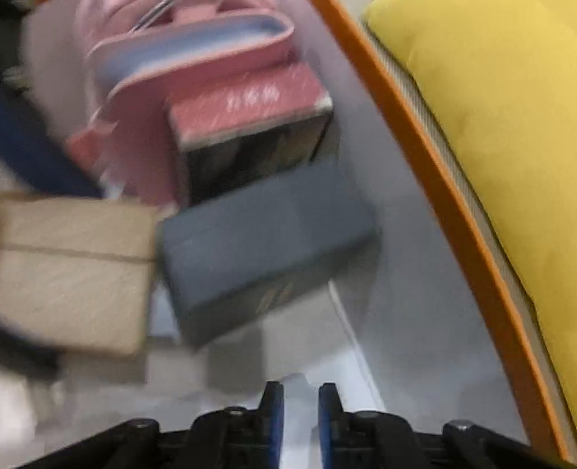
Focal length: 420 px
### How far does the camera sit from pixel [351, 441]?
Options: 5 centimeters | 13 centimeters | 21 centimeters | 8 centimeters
8 centimeters

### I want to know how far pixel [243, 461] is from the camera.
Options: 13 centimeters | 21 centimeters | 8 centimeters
8 centimeters

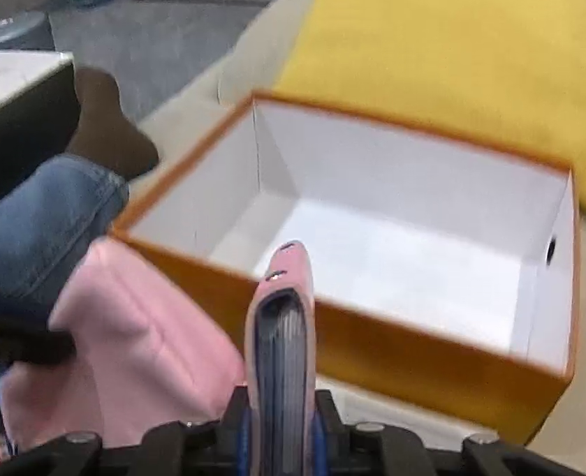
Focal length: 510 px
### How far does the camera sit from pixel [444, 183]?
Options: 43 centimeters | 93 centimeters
43 centimeters

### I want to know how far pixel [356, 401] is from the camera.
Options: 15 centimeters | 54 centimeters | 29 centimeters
29 centimeters

